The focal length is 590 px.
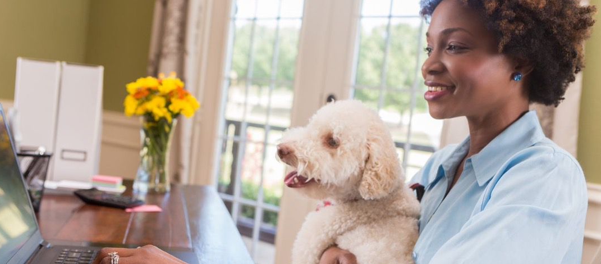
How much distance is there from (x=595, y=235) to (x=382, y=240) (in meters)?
1.60

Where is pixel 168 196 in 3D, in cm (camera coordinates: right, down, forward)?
(-48, 23, 211)

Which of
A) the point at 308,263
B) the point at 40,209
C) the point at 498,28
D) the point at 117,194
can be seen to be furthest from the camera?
the point at 117,194

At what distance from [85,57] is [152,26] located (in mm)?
776

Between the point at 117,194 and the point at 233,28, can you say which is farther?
the point at 233,28

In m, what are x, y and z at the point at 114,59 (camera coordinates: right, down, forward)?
(-1.36, -0.53, 4.27)

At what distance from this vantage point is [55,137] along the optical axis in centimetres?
206

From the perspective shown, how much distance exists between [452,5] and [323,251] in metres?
0.61

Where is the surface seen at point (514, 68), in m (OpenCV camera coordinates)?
(0.43, -0.13, 1.18)

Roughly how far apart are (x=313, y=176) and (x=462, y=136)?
1.66 meters

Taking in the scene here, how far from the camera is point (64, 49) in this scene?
418 centimetres

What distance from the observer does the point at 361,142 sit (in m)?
1.32

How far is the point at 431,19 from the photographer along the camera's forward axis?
1.29 m

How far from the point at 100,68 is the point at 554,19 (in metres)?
1.56

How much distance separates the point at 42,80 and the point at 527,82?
1576mm

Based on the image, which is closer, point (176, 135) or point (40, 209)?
point (40, 209)

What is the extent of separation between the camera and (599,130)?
245cm

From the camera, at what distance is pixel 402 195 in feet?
4.37

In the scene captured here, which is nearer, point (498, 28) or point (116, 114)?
point (498, 28)

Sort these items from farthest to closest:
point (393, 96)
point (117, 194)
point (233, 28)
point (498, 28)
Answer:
point (233, 28)
point (393, 96)
point (117, 194)
point (498, 28)

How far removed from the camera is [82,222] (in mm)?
1596

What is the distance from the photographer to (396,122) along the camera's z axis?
10.5 ft

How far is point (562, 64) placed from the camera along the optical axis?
3.97ft
